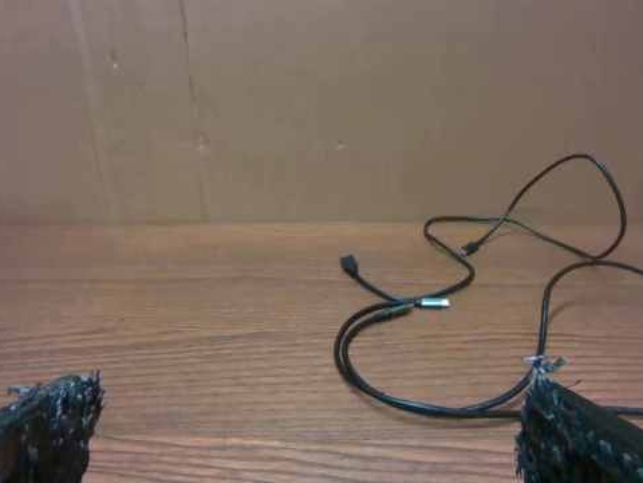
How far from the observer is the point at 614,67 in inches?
21.05

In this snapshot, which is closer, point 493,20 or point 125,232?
point 493,20

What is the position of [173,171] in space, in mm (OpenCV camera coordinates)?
(-209, -99, 608)

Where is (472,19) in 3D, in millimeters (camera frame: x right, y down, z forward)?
(180, -264, 517)

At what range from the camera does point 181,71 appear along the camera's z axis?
55.2cm

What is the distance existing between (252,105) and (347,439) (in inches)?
16.83

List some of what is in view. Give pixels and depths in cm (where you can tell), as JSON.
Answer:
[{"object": "looped cable", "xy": [438, 408]}, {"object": "brown cardboard wall", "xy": [291, 108], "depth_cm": 56.8}]

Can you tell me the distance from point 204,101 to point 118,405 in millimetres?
391

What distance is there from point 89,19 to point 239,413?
50.8 centimetres

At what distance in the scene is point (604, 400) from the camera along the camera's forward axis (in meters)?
0.325

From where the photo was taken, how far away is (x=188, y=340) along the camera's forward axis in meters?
0.395

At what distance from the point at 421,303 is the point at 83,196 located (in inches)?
19.86

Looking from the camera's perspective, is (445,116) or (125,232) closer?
(445,116)

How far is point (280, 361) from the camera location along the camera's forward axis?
0.368 meters

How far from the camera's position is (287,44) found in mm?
535

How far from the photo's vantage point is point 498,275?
1.602ft

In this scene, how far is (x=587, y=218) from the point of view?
2.028ft

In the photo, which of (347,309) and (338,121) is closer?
(347,309)
